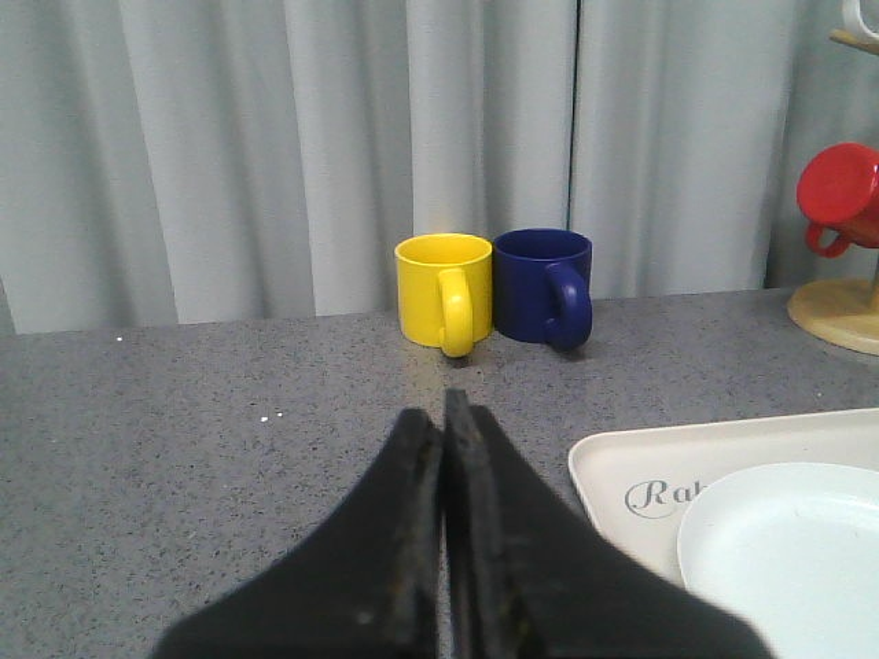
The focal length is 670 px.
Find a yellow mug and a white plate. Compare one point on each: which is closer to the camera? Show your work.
Yellow mug: at (444, 268), depth ≈ 56.9 cm
White plate: at (779, 541), depth ≈ 37.3 cm
Compare the depths: 37.3 < 56.9
Answer: white plate
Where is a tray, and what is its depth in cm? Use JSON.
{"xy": [639, 479], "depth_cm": 42.4}
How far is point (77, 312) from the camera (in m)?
0.671
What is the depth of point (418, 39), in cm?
58.0
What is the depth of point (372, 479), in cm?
9.2
